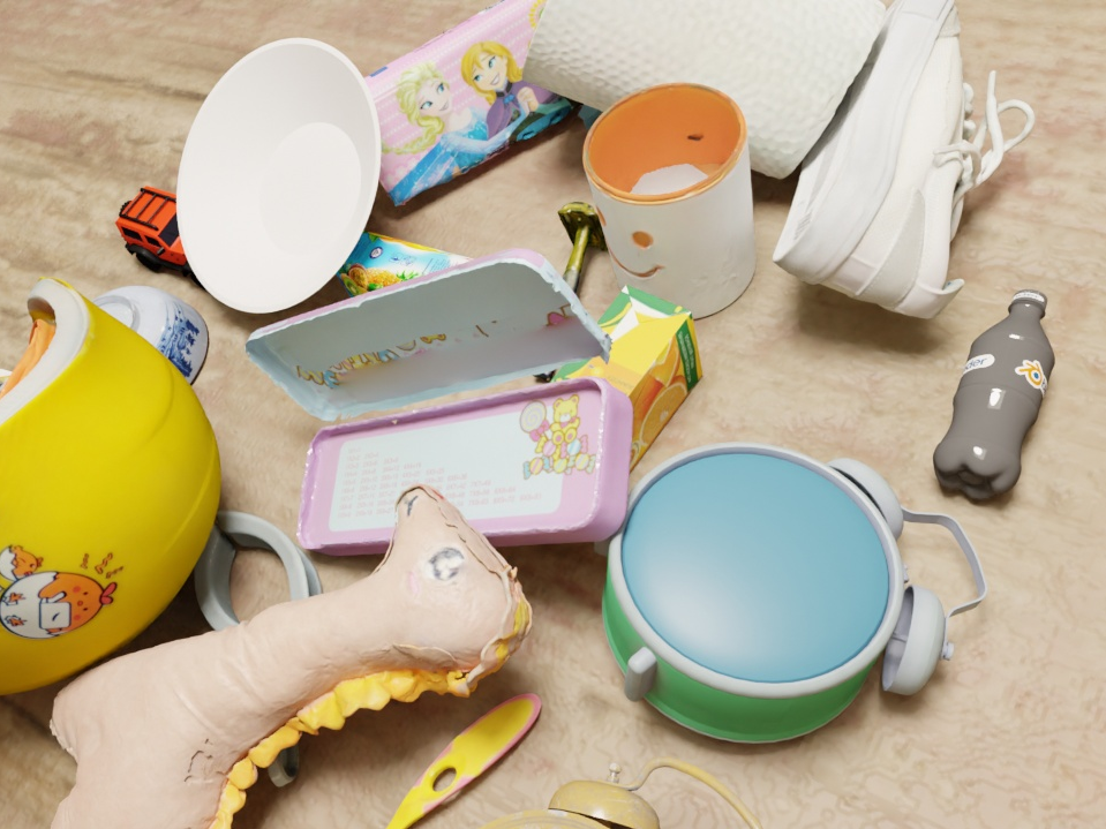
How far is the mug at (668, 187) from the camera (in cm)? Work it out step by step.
Endpoints: (698, 84), (698, 319)
Real span ≈ 12.9 cm
Span in the image = 319 − 84 = 235 px
Focal length ≈ 1060 px
Depth = focal length × real span / span in the image = 1060 × 12.9 / 235 = 58.2 cm
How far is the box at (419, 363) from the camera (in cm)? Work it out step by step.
Endpoints: (245, 348), (610, 348)
Real span ≈ 18.1 cm
Span in the image = 610 − 245 = 365 px
Depth = focal length × real span / span in the image = 1060 × 18.1 / 365 = 52.6 cm
